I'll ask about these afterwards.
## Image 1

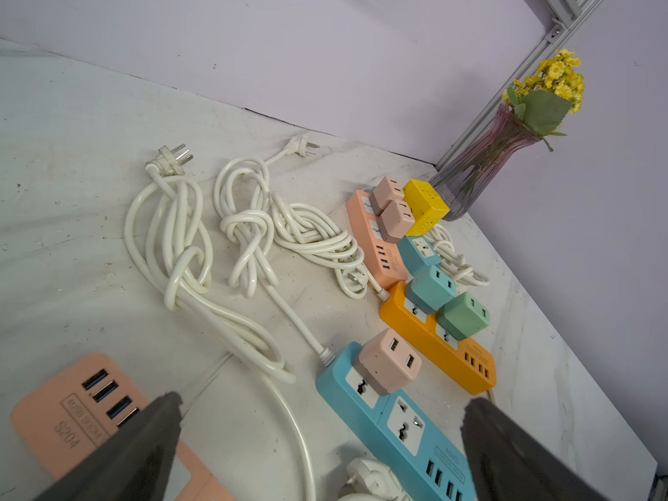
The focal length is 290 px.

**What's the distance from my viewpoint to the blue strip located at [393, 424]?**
about 265 mm

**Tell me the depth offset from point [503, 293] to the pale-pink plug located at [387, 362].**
about -338 mm

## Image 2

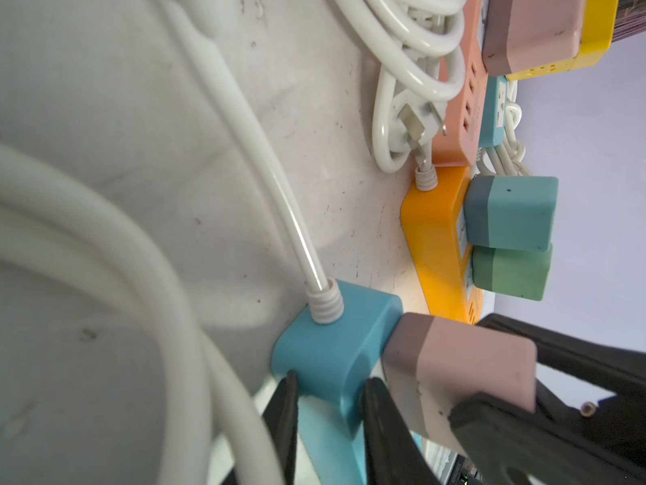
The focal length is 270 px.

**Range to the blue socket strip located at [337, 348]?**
about 92 mm

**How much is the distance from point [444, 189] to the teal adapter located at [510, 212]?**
about 40 mm

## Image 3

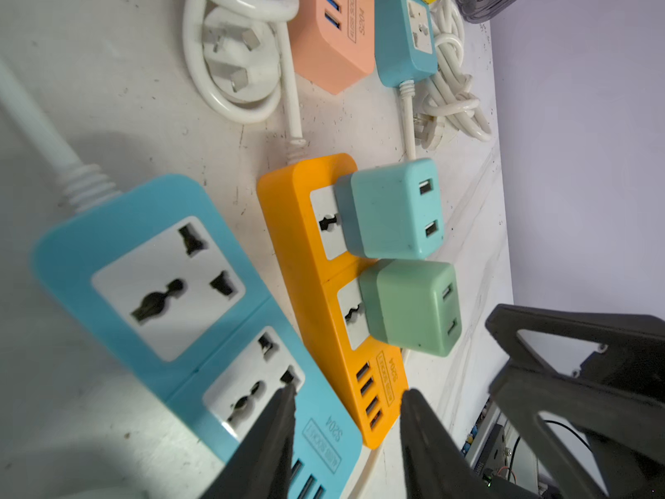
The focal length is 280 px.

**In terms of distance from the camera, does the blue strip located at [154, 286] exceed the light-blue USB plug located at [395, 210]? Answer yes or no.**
no

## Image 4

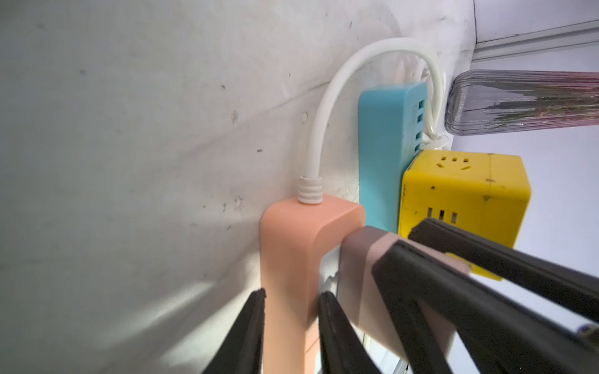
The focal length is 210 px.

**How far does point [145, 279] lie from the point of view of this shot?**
about 71 mm

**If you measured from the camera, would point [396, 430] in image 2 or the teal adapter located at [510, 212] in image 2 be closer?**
point [396, 430] in image 2

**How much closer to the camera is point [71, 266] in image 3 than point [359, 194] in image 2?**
51 mm

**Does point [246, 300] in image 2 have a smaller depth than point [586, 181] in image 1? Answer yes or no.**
yes

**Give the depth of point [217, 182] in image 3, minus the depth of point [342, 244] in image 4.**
37 mm

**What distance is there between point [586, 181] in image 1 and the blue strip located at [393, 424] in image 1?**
about 645 mm

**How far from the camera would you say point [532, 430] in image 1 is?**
about 400 mm

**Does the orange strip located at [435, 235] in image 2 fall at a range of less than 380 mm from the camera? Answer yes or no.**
yes

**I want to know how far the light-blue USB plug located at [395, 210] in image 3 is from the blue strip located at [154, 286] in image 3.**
about 93 mm

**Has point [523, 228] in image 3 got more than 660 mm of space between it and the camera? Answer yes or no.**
no

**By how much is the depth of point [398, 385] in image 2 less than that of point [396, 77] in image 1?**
465 mm

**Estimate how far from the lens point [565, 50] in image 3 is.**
about 420 mm

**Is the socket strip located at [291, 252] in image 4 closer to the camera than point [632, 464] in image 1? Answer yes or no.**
yes

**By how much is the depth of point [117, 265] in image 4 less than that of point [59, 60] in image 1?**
286 mm

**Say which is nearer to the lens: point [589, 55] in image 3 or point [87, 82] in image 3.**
point [87, 82] in image 3

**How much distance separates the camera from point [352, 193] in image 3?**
about 139 mm

